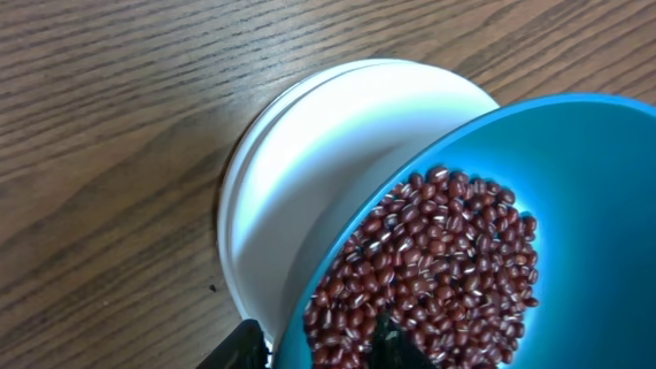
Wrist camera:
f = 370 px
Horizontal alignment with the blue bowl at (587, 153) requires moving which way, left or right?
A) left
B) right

B) right

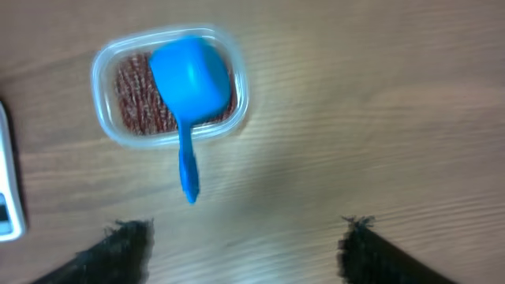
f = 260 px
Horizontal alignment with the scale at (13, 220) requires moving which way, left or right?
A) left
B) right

A) left

